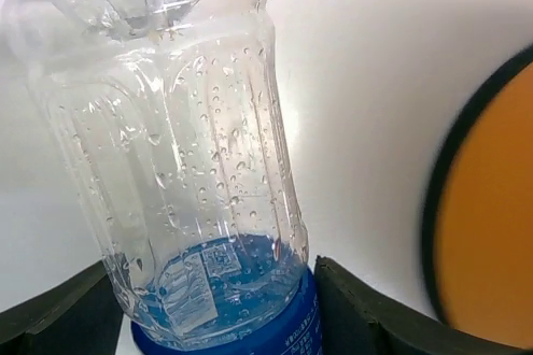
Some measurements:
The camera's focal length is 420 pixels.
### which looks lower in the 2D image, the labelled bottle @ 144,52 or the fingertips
the fingertips

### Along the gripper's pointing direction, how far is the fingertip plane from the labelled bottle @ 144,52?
7.5 centimetres

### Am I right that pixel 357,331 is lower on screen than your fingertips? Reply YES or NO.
YES

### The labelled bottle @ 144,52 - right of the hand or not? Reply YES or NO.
NO

